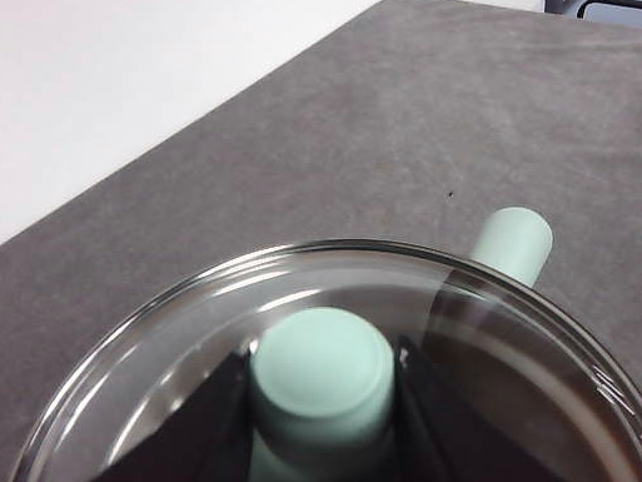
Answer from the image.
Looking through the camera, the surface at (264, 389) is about 10.1 cm away.
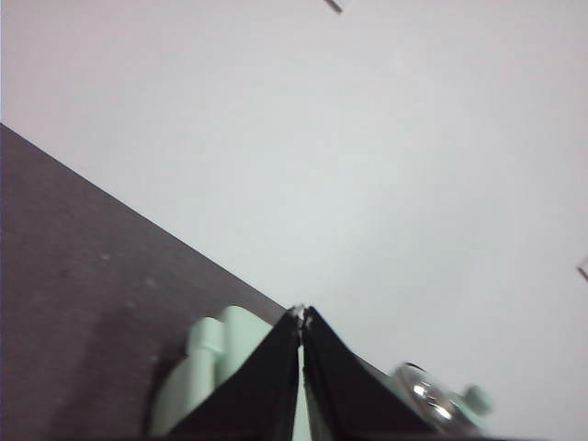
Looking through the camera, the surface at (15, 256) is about 40.0 cm away.
